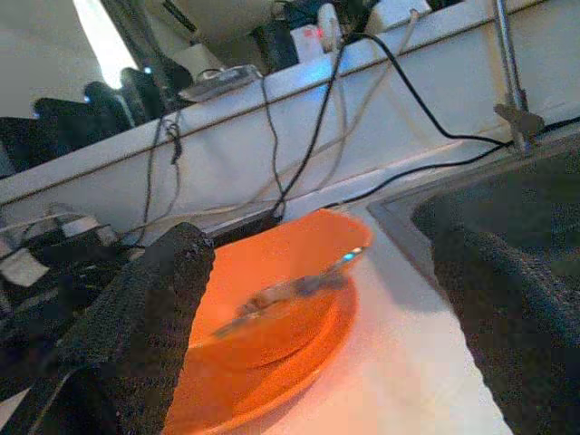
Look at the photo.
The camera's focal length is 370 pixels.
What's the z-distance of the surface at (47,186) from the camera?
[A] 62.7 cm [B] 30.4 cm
[A]
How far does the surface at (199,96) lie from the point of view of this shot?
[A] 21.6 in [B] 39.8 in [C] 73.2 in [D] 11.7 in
[A]
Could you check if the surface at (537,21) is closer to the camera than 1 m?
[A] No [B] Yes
[B]
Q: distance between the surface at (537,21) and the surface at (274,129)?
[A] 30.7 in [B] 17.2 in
[B]
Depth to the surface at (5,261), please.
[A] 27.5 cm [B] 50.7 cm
[B]
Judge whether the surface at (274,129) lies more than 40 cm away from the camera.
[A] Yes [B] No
[A]
